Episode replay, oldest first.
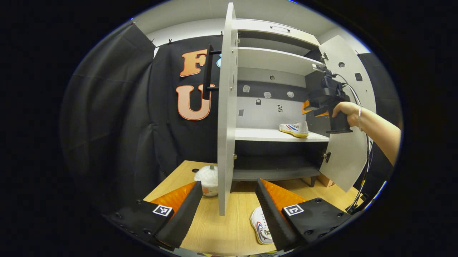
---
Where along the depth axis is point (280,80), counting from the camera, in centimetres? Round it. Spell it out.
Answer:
sixty-four centimetres
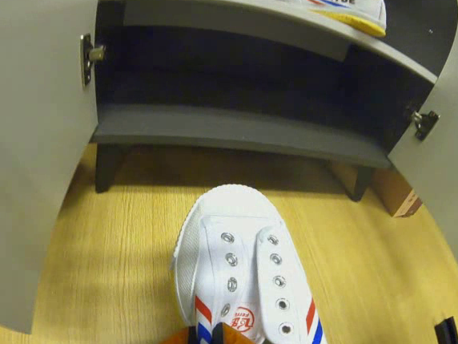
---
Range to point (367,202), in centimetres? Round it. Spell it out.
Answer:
thirty-six centimetres
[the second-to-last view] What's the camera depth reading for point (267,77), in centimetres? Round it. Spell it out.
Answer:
sixty-four centimetres
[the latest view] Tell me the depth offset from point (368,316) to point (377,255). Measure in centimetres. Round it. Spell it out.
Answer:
seven centimetres
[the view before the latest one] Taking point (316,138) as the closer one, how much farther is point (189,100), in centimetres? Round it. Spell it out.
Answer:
forty-six centimetres
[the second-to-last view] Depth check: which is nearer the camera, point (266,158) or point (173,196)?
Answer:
point (173,196)
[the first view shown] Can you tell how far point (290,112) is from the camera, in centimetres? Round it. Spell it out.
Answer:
sixty-seven centimetres
